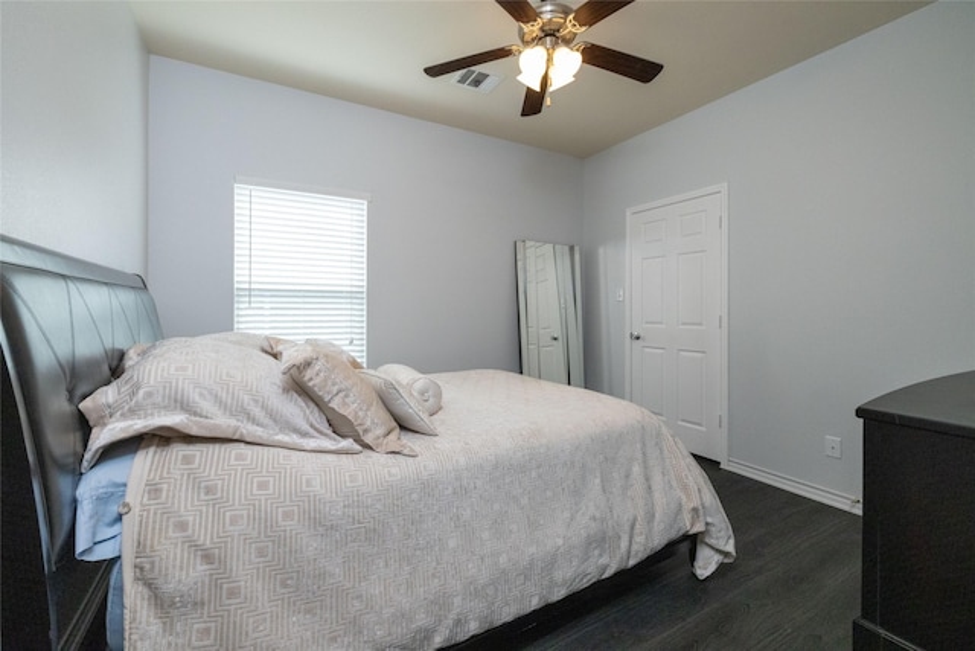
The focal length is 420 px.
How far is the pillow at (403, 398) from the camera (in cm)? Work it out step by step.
Endpoints: (372, 369), (427, 435)
True size ≈ 30.5 cm
Size in the image = sqrt((427 - 372)^2 + (435 - 369)^2) = 86 px
Distance = focal length * true size / size in the image = 420 * 30.5 / 86 = 149.0 cm
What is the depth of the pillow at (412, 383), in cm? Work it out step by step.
Endpoints: (386, 363), (440, 411)
True size ≈ 30.8 cm
Size in the image = sqrt((440 - 386)^2 + (411 - 363)^2) = 72 px
Distance = focal length * true size / size in the image = 420 * 30.8 / 72 = 179.7 cm
